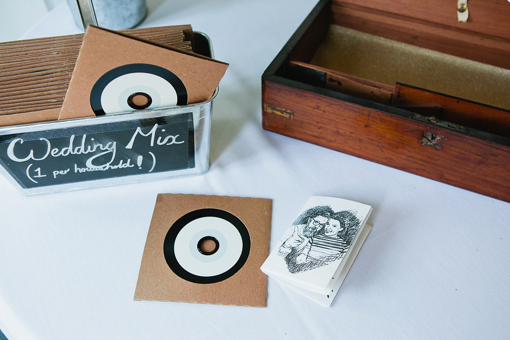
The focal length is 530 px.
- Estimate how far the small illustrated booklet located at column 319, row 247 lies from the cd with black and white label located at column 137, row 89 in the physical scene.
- 0.233 metres
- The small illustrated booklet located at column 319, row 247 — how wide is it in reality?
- 0.071 metres
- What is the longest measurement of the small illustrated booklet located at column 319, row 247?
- 0.105 metres
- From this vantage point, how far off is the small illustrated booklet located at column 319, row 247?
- 0.522 metres
